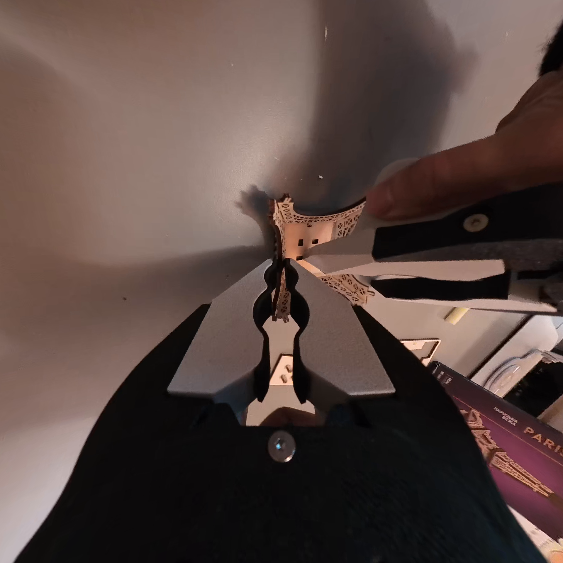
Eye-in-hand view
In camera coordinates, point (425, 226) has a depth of 82 mm.
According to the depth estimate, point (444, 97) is 150 mm from the camera.
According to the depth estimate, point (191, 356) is 73 mm from the camera.
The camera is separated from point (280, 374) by 205 mm.
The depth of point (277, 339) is 190 mm.
